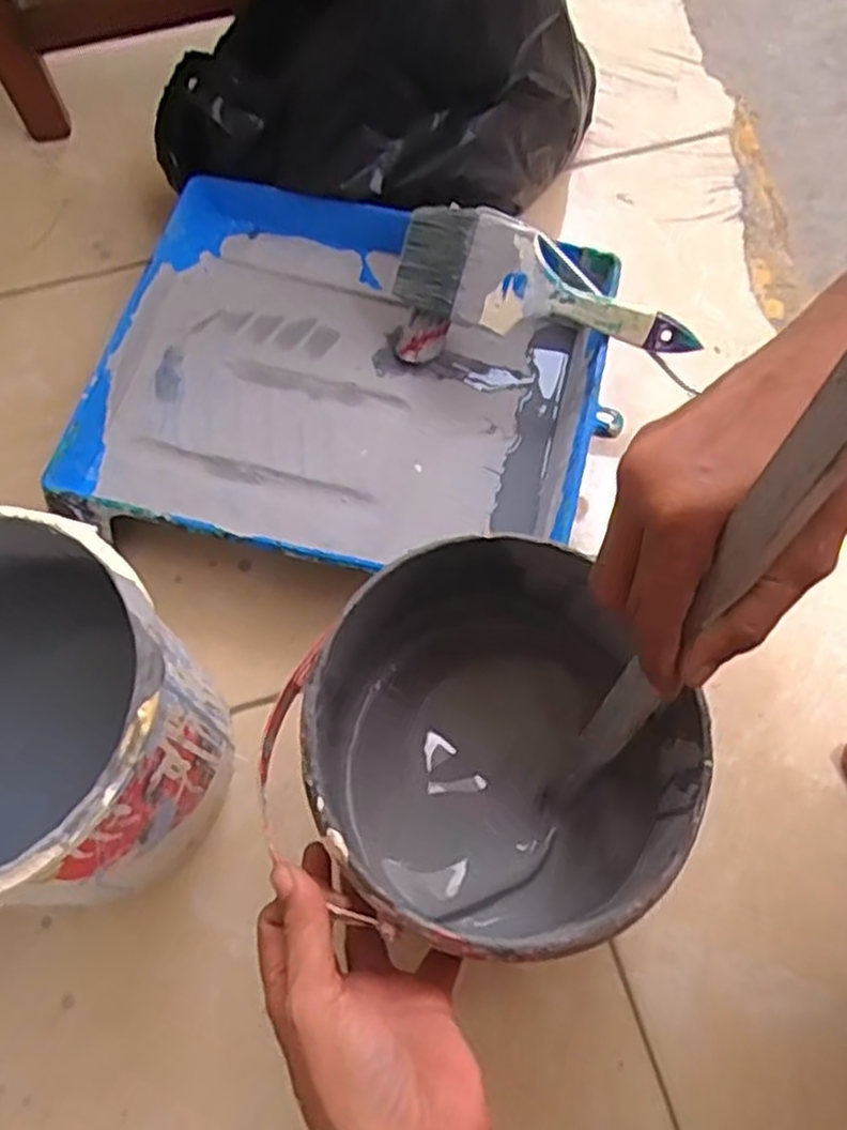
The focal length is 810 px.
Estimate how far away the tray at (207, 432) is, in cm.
58.7
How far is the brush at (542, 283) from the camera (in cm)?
54.9
